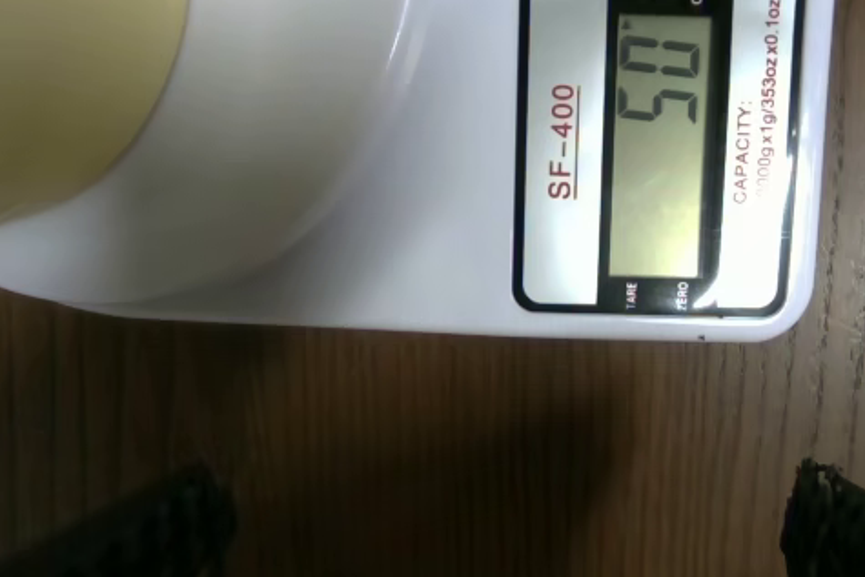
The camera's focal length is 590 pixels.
> Does reaching the pale yellow bowl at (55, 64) mean moving the hand left or right?
left
> Compute the lateral displacement of the white scale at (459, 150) from the center of the fingertips.
left 1.0 centimeters
> From the hand camera, give the white scale's vertical offset from the gripper centerline.
up 4.6 centimeters
> How far is the white scale in front of your fingers, counting only the gripper's forward direction?
4.9 centimeters
> By how much should the gripper move forward to bring its tips level with the pale yellow bowl?
1.3 centimeters
